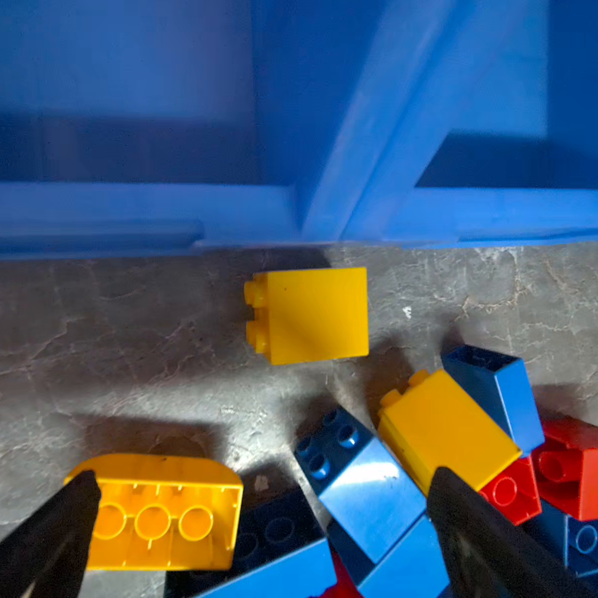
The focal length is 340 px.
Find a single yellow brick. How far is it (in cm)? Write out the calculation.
Position in the image: (310, 315)
Opposite edges: (304, 270), (309, 362)
Size in the image = √((309 - 304)² + (362 - 270)²) = 92 px
True size ≈ 3.2 cm
Depth = focal length · true size / size in the image = 340 · 3.2 / 92 = 11.8 cm
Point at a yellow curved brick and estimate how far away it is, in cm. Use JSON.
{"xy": [163, 512], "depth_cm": 12.8}
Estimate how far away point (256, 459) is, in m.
0.155
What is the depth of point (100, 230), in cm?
8.8
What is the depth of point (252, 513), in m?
0.153
